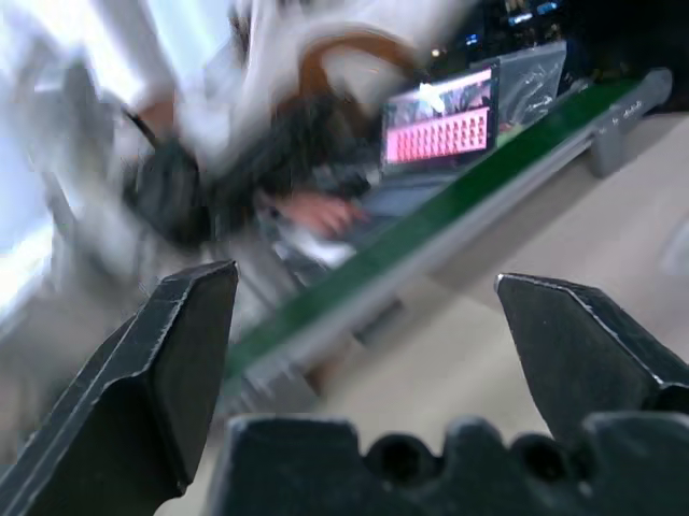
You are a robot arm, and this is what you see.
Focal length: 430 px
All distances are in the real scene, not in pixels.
How far off is the spot at column 196, row 436 from the spot at column 554, row 311? A rough figure will do.
Answer:
Approx. 7 cm.
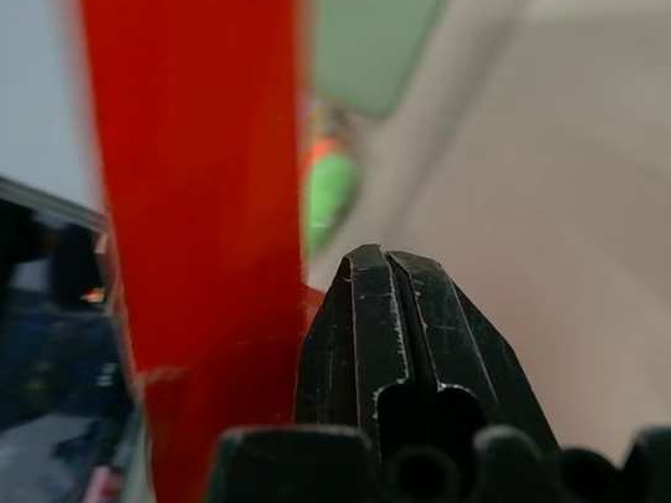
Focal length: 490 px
How far off is the spot at column 451, row 290 from the spot at column 374, row 108? A rough figure will do.
Answer:
Approx. 37 cm.
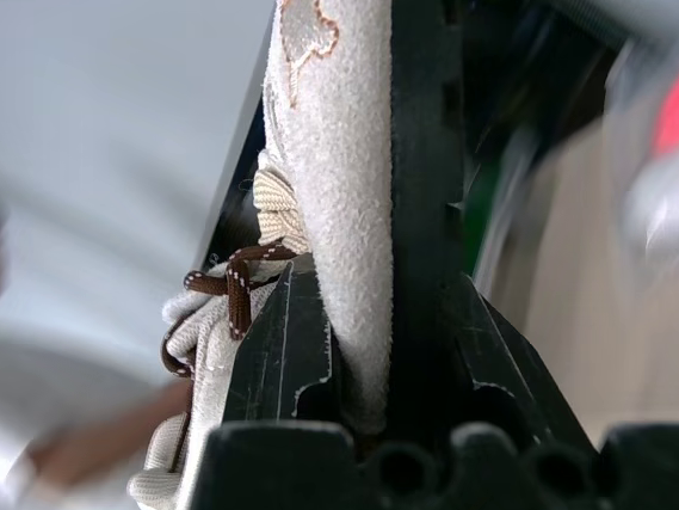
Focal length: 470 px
How far off is the spot at column 315, row 158 from the spot at column 365, row 11? A rough figure will do.
Answer:
Approx. 2 cm.
